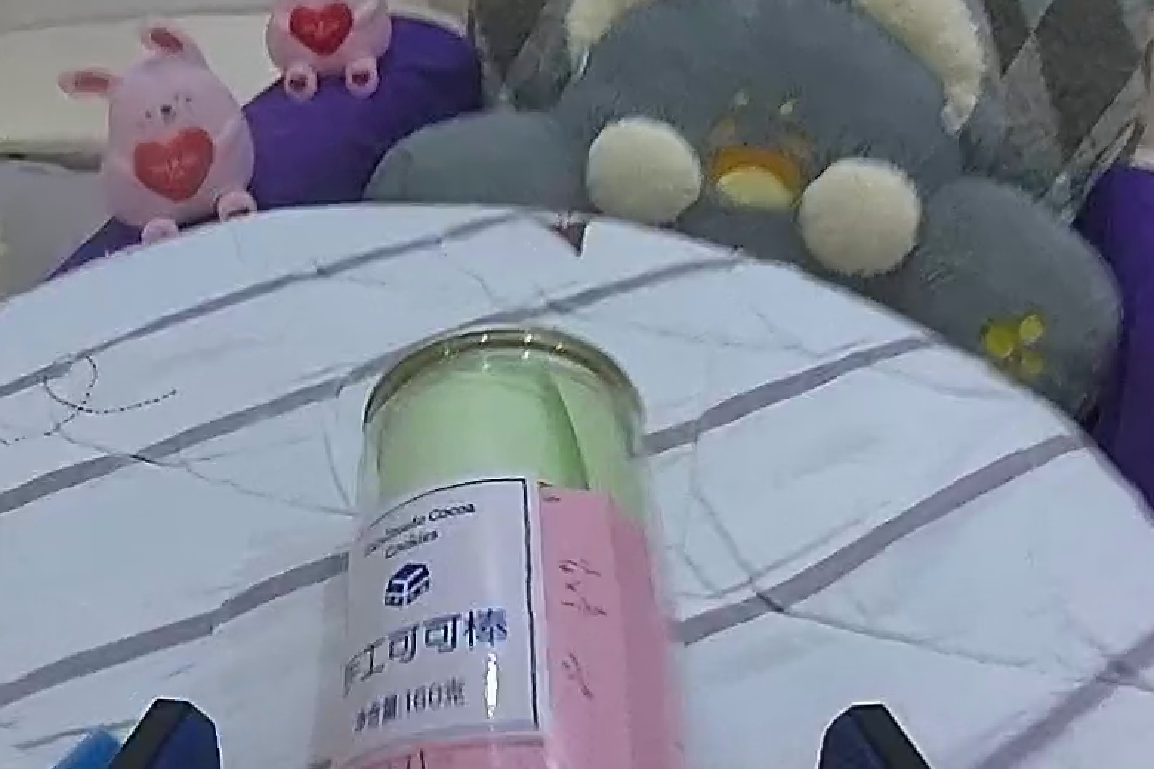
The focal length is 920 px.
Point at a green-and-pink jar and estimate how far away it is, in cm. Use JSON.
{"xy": [517, 649], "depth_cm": 14.2}
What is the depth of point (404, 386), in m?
0.197
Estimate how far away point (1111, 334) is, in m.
0.540
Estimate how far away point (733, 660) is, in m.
0.207
